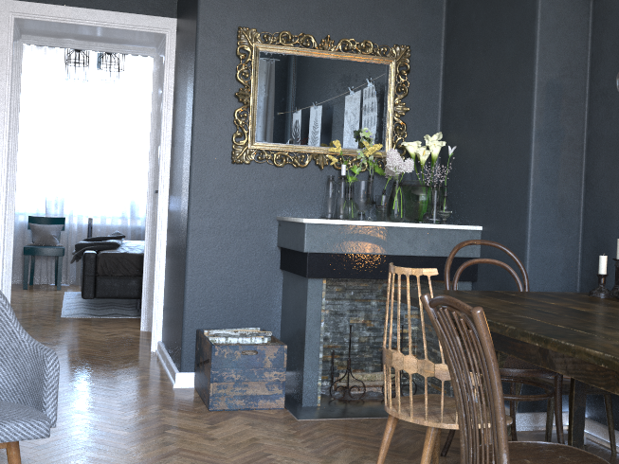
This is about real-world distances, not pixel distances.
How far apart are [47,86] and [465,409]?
344 inches

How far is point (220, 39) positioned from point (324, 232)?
130 cm

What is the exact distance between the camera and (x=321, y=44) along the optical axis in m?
4.83

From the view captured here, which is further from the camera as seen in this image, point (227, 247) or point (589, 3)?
point (227, 247)

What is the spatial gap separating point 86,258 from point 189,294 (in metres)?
2.92

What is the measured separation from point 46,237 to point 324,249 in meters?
6.14

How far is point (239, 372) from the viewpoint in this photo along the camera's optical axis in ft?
13.8

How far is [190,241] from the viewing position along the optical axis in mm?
4711

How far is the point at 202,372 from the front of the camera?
4.44 metres

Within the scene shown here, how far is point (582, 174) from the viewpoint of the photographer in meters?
4.11

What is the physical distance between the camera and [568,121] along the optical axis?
4.08 meters

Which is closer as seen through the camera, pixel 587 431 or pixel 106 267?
pixel 587 431

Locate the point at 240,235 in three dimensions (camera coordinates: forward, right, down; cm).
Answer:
(479, -39, 2)

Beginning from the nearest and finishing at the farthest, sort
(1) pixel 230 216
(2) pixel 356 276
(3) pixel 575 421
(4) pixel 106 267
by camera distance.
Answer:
(3) pixel 575 421 < (2) pixel 356 276 < (1) pixel 230 216 < (4) pixel 106 267

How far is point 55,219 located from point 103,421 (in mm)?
6390

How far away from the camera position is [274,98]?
479 cm

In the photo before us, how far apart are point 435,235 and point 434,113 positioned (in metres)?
0.97

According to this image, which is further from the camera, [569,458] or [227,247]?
[227,247]

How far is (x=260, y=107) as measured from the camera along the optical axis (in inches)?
188

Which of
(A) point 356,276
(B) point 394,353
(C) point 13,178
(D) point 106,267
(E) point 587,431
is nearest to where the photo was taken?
(B) point 394,353

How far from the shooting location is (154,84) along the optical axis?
21.9 feet

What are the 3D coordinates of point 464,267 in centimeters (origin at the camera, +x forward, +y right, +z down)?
(357, 66, 15)

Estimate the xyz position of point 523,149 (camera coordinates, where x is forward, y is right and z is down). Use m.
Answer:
(4.10, 1.06, -0.41)
